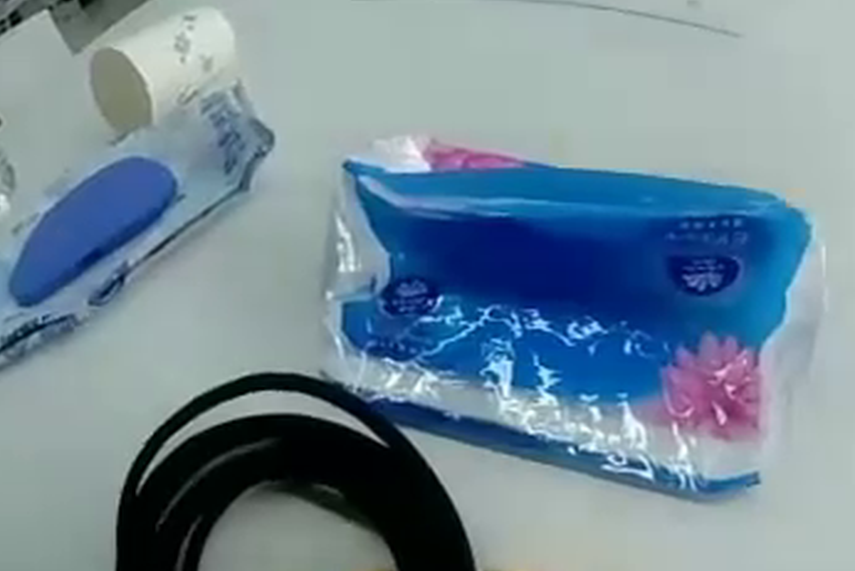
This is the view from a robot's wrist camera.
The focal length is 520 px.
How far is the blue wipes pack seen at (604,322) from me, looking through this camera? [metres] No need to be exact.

about 0.14 m

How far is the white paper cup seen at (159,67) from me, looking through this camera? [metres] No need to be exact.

about 0.23 m

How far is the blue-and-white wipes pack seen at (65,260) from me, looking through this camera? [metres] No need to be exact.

about 0.20 m

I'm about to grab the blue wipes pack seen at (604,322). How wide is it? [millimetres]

about 76 mm

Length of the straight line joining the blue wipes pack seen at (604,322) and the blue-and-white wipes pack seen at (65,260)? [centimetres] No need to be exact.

about 24 cm

